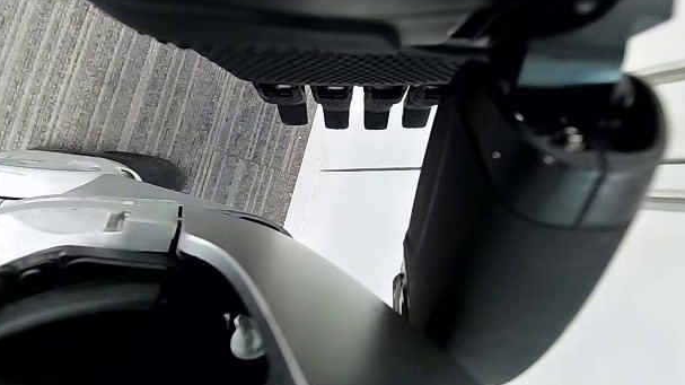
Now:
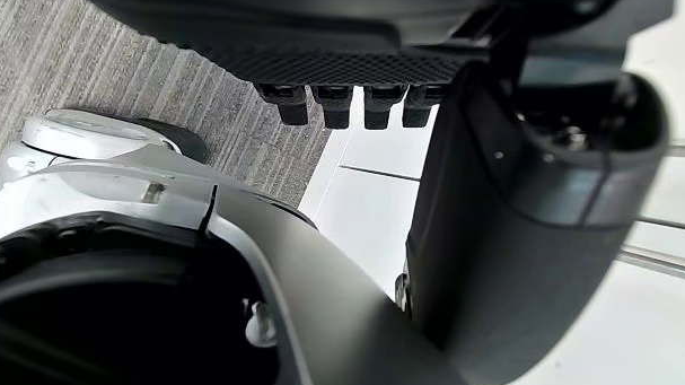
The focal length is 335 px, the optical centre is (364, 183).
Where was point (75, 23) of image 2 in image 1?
[27, 65]
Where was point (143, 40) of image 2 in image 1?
[100, 72]
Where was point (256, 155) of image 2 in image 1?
[234, 173]
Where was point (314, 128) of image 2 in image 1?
[291, 138]
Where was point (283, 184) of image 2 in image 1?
[267, 198]
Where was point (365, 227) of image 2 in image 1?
[350, 227]
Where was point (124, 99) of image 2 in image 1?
[89, 135]
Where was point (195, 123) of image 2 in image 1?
[166, 149]
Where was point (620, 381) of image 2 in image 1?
[620, 339]
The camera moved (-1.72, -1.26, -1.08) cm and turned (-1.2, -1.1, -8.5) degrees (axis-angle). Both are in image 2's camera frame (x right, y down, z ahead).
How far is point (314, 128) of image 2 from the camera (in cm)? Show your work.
In image 1: (291, 138)
Lens distortion: small
With the camera's turn undone = (291, 138) rotated by (1.2, 1.1, 8.5) degrees = (305, 121)
Disparity in x = 305 - 314 = -9 px, too small to triangulate
Depth ≈ 65.2 cm
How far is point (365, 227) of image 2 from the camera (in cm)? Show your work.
In image 1: (350, 227)
Lens distortion: small
With the camera's turn undone = (350, 227) rotated by (1.2, 1.1, 8.5) degrees = (351, 218)
Disparity in x = 351 - 365 = -14 px
Pixels from centre = 351 - 364 = -13 px
Depth = (focal length × move right - pixels from centre × move ahead) / disparity = (335 × (-1.72) - (-13) × (-1.08)) / (-14) = (-576.2 - 14.04) / (-14) = -590.24 / (-14) = 42.2 cm
